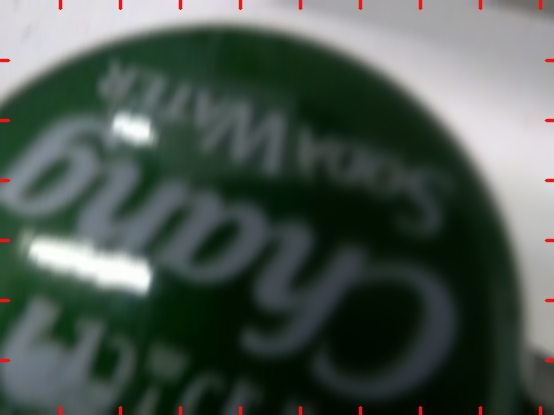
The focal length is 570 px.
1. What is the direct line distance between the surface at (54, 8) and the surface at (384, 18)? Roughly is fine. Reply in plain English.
The surface at (54, 8) and the surface at (384, 18) are 13 cm apart.
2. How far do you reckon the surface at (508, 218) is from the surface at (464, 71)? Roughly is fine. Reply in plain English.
Taking depth into account, the surface at (508, 218) and the surface at (464, 71) are 6 cm apart.
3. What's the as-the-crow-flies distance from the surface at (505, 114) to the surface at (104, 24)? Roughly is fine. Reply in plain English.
The Euclidean distance from the surface at (505, 114) to the surface at (104, 24) measures 16 cm.
